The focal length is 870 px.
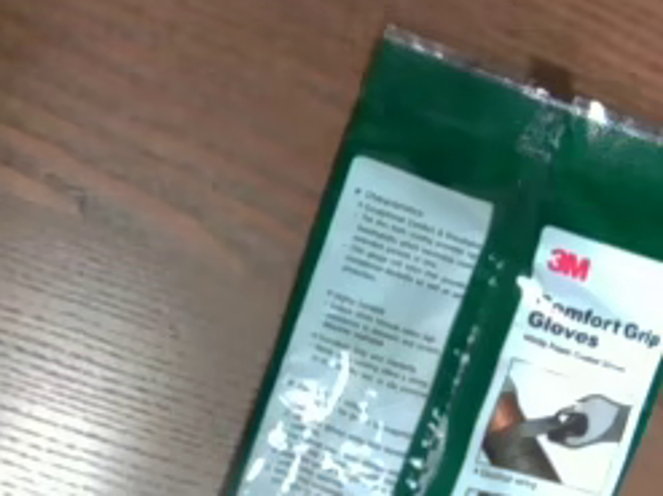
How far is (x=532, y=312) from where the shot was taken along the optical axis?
301mm

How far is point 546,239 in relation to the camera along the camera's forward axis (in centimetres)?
30.0

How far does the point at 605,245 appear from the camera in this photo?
303 millimetres

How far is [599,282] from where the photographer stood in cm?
30.4

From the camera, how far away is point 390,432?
0.30 meters

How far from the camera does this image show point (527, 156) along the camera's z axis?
296 millimetres

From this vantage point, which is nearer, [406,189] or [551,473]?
[406,189]

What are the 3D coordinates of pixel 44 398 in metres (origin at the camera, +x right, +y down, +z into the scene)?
(-0.098, 0.051, 0.303)

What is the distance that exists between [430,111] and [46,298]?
0.472ft

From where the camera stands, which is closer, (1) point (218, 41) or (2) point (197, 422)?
(1) point (218, 41)

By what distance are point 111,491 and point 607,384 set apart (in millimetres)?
180

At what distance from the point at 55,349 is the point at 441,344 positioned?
5.18 inches

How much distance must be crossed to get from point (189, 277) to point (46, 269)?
4.7 cm

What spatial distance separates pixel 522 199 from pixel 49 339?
0.17m

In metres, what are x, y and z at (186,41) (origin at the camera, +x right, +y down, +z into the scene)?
(-0.048, -0.068, 0.285)

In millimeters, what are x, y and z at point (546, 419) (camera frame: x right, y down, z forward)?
(76, 60, 309)

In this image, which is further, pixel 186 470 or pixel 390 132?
pixel 186 470

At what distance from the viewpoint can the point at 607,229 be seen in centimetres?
30.2

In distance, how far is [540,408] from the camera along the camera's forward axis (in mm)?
308

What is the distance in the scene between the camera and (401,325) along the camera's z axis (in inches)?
11.69

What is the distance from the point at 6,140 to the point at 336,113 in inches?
4.28
